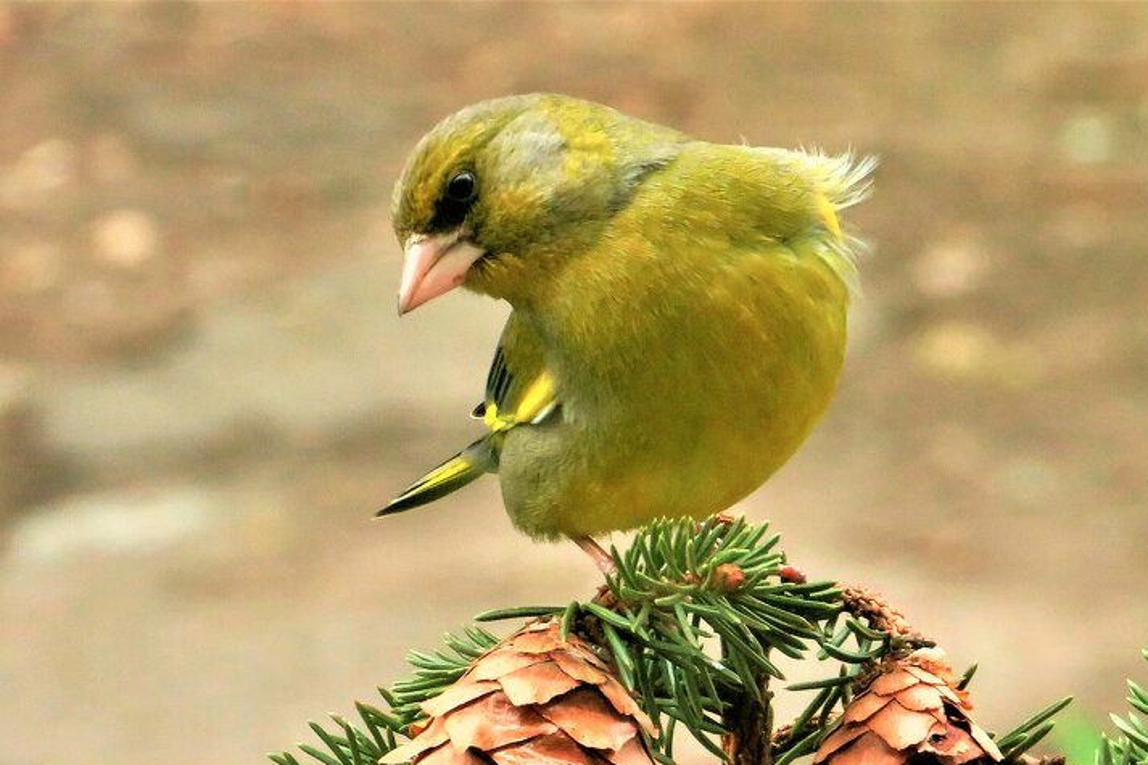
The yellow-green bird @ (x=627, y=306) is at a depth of 42 cm.
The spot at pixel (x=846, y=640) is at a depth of 34 cm.
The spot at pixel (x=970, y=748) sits 31 cm from the camera.
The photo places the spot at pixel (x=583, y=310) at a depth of 43 cm.
